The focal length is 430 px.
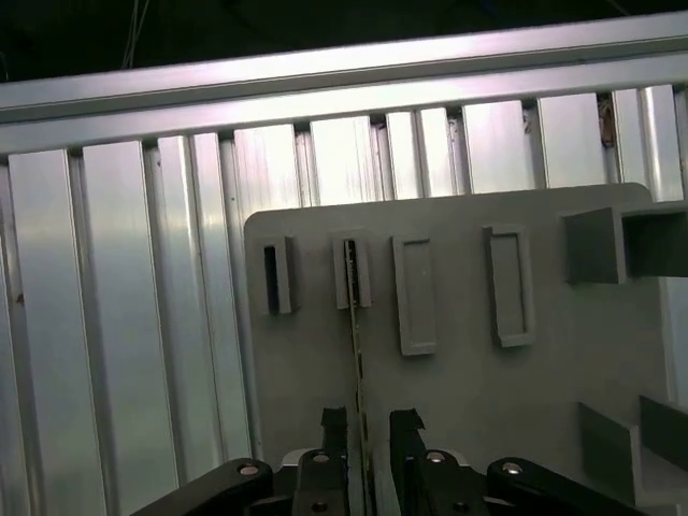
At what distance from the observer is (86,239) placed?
0.22 metres

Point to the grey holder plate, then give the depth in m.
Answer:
(452, 429), 0.212 m

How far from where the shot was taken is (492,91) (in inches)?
8.66

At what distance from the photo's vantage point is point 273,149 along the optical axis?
0.22 meters

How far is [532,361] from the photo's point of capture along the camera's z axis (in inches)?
8.34

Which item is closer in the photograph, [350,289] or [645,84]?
[350,289]

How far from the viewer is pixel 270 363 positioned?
213 millimetres

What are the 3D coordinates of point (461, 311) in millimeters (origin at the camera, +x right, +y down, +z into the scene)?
(59, 24, 211)

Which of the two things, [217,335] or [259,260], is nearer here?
[259,260]

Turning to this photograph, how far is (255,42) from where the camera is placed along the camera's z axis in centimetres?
101.7

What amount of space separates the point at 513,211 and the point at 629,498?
135mm

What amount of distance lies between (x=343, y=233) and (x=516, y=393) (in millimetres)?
118

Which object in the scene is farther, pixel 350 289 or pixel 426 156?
pixel 426 156

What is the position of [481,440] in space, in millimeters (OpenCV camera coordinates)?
(69, 89, 212)

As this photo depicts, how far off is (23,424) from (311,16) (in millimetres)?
1049

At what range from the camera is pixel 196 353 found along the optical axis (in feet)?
0.73

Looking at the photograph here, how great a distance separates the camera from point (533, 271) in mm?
212

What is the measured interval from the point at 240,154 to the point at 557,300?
178 millimetres
